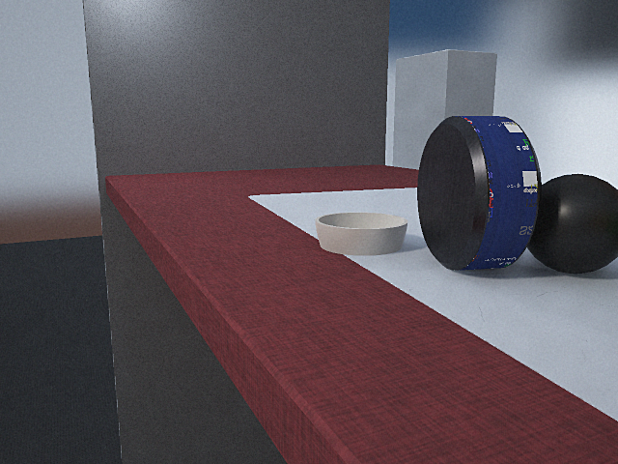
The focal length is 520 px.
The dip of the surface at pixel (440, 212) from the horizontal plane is 90 degrees.
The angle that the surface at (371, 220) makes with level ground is 81 degrees.
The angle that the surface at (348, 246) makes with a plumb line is 14 degrees.
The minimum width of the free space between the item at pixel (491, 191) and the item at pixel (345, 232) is 1 cm.
